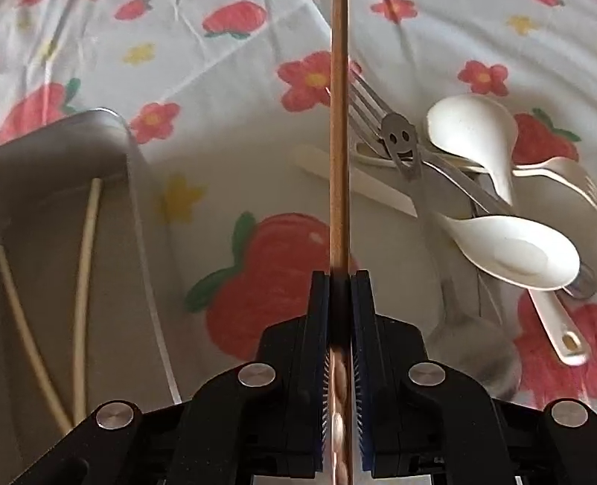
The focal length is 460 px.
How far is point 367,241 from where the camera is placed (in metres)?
0.225

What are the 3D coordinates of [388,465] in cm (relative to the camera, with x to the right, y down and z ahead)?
(1.4, 3.9, 7.2)

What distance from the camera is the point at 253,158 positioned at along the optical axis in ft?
0.842

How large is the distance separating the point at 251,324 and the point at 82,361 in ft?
0.296

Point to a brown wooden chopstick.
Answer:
[339, 111]

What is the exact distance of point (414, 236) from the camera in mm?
224

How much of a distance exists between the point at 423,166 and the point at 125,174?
6.68 inches

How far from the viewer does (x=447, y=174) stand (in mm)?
225

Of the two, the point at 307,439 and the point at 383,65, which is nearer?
the point at 307,439

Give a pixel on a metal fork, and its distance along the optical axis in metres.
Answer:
(379,119), 0.261 metres

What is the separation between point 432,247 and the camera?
0.220 m

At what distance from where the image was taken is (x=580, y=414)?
6.5 centimetres

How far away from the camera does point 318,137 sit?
25.8cm

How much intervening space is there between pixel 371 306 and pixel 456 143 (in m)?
0.155

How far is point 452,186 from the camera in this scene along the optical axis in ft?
0.770

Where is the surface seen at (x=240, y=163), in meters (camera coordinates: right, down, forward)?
(-0.033, -0.044, 0.256)

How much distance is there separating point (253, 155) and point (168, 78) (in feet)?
0.325

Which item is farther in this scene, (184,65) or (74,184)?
(184,65)

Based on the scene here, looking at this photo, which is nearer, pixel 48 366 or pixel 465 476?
pixel 465 476
